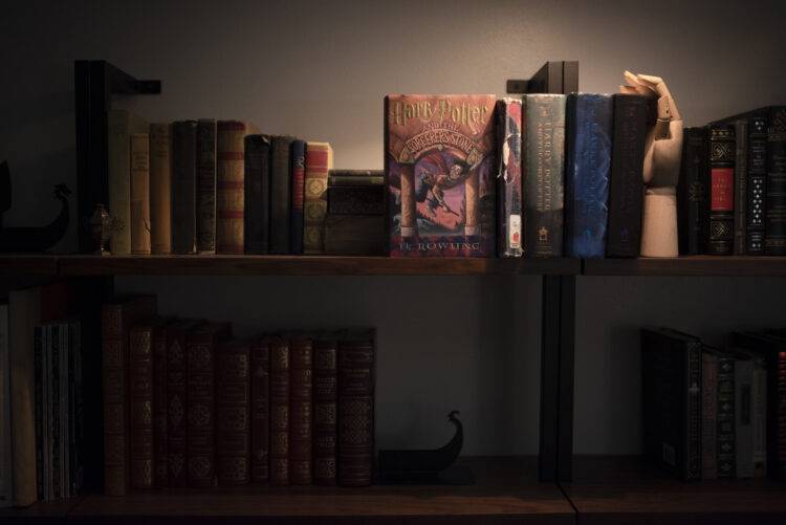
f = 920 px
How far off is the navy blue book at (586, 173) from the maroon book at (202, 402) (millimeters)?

I get 660 millimeters.

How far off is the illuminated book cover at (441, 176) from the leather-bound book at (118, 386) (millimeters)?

I get 564 millimeters.

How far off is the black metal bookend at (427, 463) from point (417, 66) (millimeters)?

I get 657 millimeters.

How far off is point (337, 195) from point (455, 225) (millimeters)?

I get 184 millimeters.

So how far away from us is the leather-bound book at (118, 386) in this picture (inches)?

Somewhere near 53.0 inches.

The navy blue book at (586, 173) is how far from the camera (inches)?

Close to 49.9 inches.

